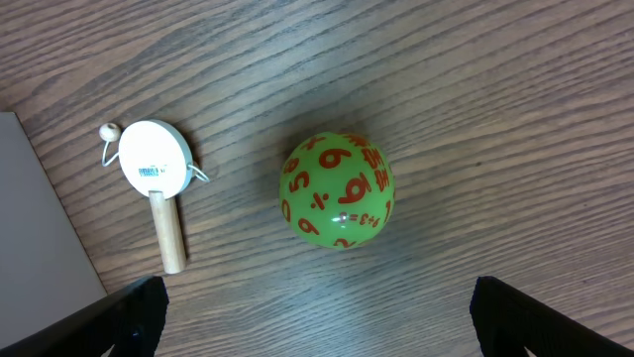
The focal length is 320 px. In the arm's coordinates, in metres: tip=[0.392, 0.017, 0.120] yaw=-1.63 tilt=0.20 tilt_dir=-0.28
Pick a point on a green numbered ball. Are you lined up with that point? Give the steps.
Green numbered ball: at (338, 178)
Spot straight below the gripper: (308, 218)
Error right in the image ≈ 0.014 m
Error up in the image ≈ 0.021 m
Image right, in the arm's axes = (cos(yaw), sin(yaw)) = (cos(-1.63), sin(-1.63)) = (-0.059, -0.998)
Image up, in the arm's axes = (-sin(yaw), cos(yaw)) = (0.998, -0.059)
Move = error right * image right + error up * image up = 0.014 * (-0.059, -0.998) + 0.021 * (0.998, -0.059) = (0.020, -0.015) m
Goal = tip + move = (0.392, 0.017) + (0.020, -0.015) = (0.412, 0.002) m
Length of the move = sqrt(0.020^2 + (-0.015)^2) = 0.025 m
Lined up (within 0.02 m)? 0.025 >= 0.02, so no
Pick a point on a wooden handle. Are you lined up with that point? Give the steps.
Wooden handle: at (163, 206)
Spot straight below the gripper: (308, 218)
Error right in the image ≈ -0.093 m
Error up in the image ≈ -0.010 m, ignoring height (the point only appears above the landing spot because of the viewpoint)
Image right, in the arm's axes = (cos(yaw), sin(yaw)) = (cos(-1.63), sin(-1.63)) = (-0.059, -0.998)
Image up, in the arm's axes = (-sin(yaw), cos(yaw)) = (0.998, -0.059)
Move = error right * image right + error up * image up = -0.093 * (-0.059, -0.998) + (-0.010) * (0.998, -0.059) = (-0.004, 0.093) m
Goal = tip + move = (0.392, 0.017) + (-0.004, 0.093) = (0.388, 0.110) m
Length of the move = sqrt((-0.004)^2 + 0.093^2) = 0.093 m
Lined up (within 0.02 m)? 0.093 >= 0.02, so no
